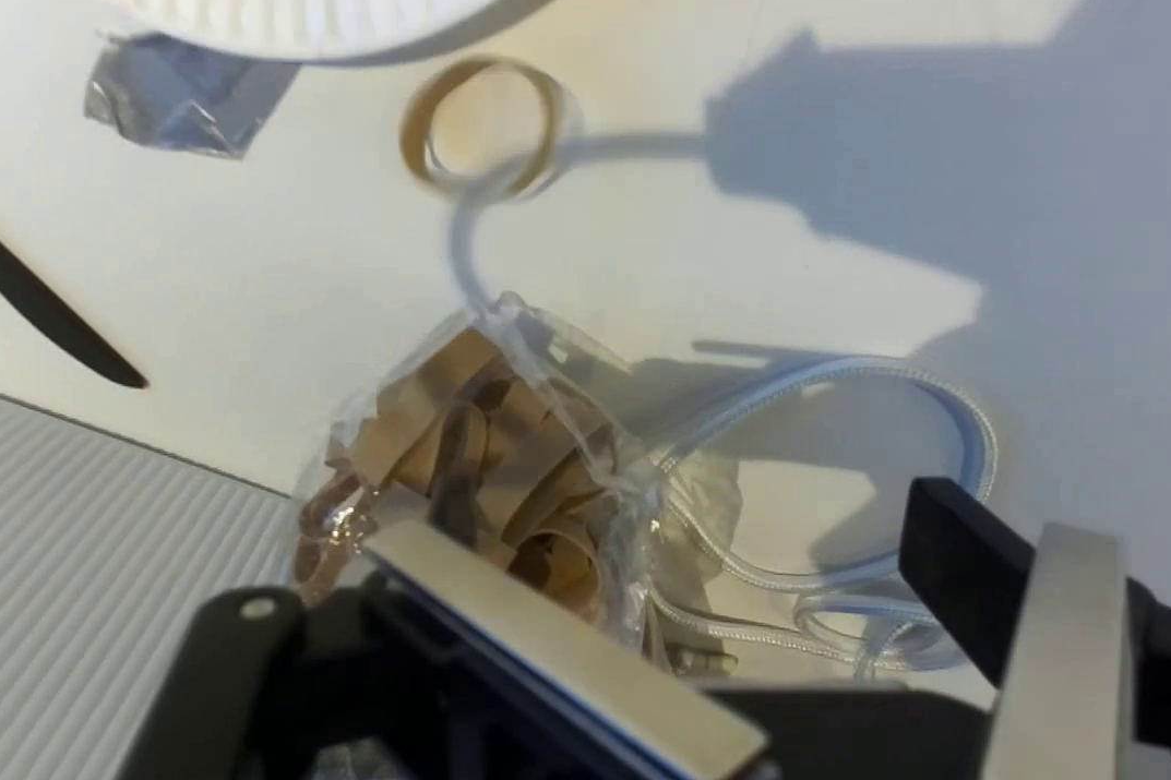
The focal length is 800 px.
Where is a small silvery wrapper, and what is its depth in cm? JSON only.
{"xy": [189, 99], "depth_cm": 24.4}
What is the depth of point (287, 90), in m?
0.24
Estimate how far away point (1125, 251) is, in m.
0.22
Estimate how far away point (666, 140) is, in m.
0.23
